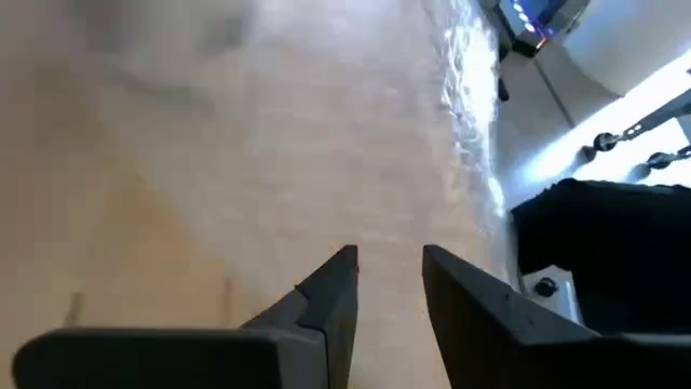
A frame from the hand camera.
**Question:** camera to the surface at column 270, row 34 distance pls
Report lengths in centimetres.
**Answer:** I'd estimate 21.1 centimetres.

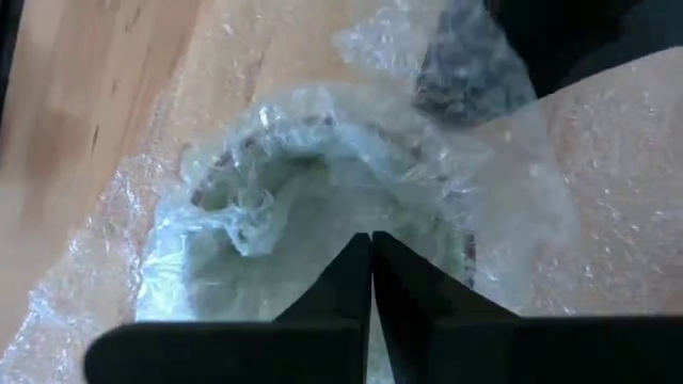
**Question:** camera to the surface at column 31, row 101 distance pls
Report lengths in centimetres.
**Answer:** I'd estimate 19.8 centimetres.

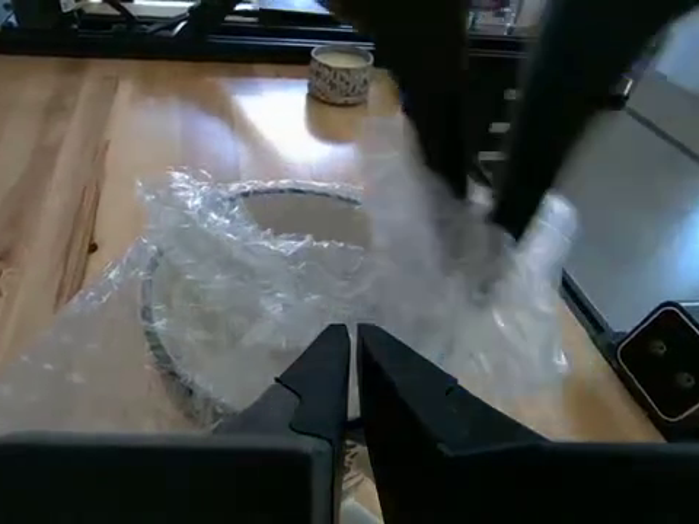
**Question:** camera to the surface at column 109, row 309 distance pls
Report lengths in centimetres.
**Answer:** I'd estimate 23.3 centimetres.

